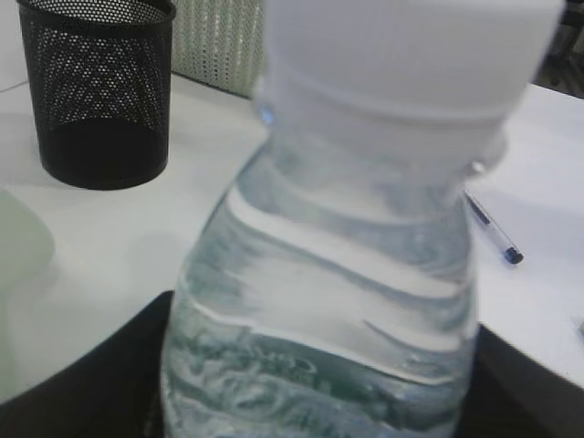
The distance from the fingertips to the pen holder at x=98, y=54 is 18.1 centimetres.
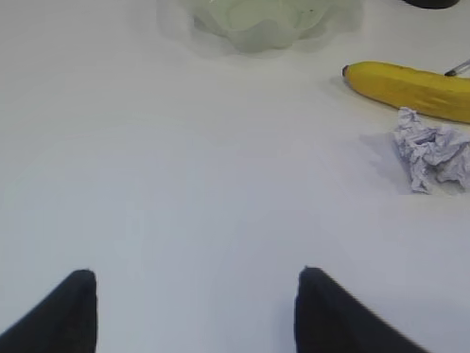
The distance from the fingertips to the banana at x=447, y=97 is 41.6 centimetres.
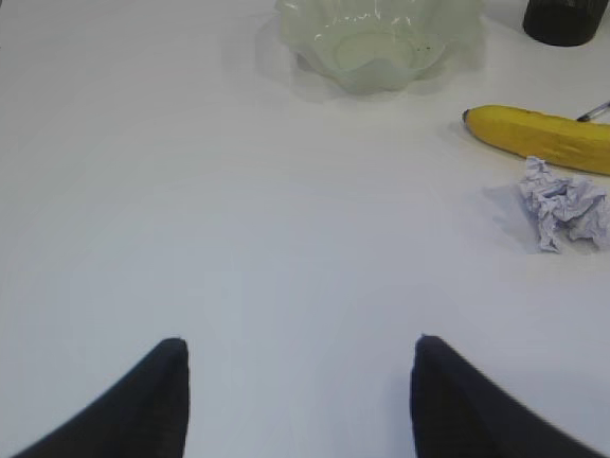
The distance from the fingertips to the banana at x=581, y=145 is 41.6 centimetres.
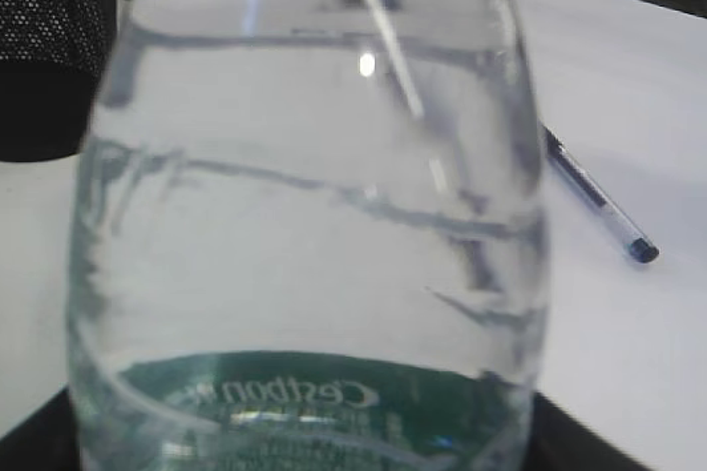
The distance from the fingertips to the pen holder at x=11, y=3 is 18.1 centimetres.
